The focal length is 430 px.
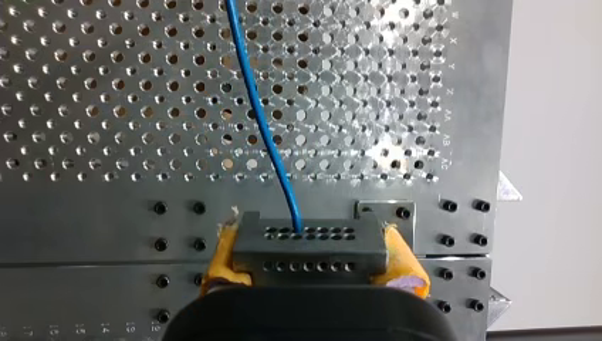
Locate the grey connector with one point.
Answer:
[310,236]

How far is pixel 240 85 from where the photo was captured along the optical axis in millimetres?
335

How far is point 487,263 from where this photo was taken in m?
0.380

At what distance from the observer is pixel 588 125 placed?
41.8cm

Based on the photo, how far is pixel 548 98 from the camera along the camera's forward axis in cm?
40.3

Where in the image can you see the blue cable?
(259,121)

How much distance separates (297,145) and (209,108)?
75 millimetres

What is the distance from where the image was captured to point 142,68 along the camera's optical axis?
1.065 ft

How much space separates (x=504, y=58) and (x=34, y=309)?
43.2cm

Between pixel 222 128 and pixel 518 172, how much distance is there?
11.16 inches

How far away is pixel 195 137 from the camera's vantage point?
337 millimetres

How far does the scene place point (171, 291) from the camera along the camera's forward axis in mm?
353

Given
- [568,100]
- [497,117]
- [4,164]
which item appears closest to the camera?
[4,164]

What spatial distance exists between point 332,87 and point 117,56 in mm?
167

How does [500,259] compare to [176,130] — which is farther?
[500,259]

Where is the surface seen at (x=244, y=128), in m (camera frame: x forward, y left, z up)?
(0.340, 0.046, 0.043)

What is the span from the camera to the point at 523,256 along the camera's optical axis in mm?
428

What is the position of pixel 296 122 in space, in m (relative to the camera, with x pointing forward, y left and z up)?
(0.344, 0.006, 0.048)

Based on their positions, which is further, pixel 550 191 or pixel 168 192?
pixel 550 191
